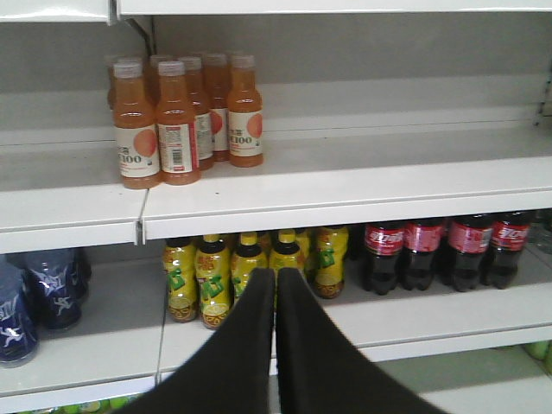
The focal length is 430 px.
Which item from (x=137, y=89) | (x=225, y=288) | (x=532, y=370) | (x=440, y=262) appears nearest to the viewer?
(x=137, y=89)

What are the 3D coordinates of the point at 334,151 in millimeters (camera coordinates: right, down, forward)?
(120, -113, 871)

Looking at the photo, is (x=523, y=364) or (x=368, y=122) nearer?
(x=368, y=122)

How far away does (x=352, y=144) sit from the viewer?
909mm

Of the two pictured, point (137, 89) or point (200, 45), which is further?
point (200, 45)

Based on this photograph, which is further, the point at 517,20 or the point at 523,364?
the point at 523,364

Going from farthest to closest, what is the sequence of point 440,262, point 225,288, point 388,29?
1. point 440,262
2. point 388,29
3. point 225,288

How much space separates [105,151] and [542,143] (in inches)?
35.94

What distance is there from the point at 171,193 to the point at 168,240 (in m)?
0.131

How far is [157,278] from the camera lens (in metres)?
0.981

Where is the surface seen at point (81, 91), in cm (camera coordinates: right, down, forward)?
(-38.3, -22.9, 83.9)

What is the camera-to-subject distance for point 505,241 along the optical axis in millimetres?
878

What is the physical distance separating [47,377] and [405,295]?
69.5 cm

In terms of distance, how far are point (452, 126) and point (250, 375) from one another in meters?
1.037

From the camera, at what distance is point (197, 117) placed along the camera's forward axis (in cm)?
72.5

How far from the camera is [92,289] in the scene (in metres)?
0.944

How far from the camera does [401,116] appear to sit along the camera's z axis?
38.21 inches

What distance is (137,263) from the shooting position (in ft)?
3.379

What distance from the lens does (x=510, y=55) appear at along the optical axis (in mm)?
944

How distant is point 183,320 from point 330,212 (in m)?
0.393

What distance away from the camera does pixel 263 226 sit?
64.5 centimetres

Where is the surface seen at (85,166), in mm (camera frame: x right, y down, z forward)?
(-351, -75, 791)

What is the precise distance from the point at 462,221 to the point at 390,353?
30.0 centimetres
